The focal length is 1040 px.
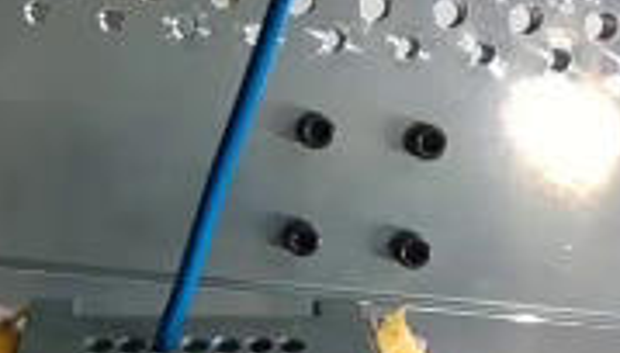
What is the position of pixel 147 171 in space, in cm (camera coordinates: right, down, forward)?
(-4.4, -0.2, 28.3)

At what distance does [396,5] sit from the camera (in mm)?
285

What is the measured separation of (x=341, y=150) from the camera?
0.948 feet

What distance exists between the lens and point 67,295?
0.28m

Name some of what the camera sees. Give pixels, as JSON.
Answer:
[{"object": "blue cable", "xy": [251, 98]}]

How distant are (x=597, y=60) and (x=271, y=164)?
0.299 feet

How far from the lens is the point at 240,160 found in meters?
0.29

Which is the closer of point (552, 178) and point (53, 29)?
point (53, 29)

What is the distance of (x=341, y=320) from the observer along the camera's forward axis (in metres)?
0.12

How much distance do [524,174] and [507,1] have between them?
4.7cm

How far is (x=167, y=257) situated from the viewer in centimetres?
28.8

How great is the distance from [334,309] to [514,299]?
187 mm

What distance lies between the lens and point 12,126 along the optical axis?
0.908 feet

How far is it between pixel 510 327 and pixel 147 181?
0.11 m

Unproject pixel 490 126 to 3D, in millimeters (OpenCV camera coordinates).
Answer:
(48, -13, 293)

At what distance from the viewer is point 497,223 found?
0.976 feet

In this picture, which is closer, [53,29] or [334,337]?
[334,337]
